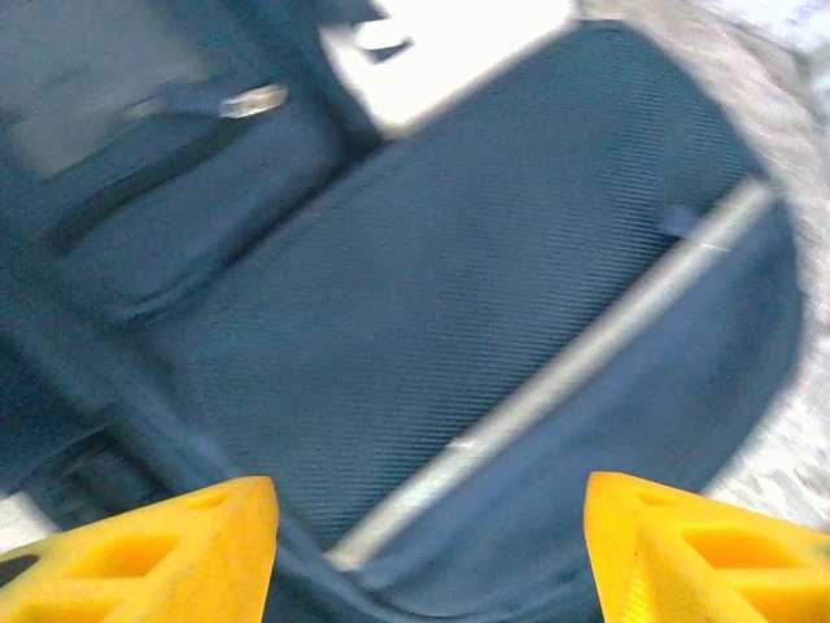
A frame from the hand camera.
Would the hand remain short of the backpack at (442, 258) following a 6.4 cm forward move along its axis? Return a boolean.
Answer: true
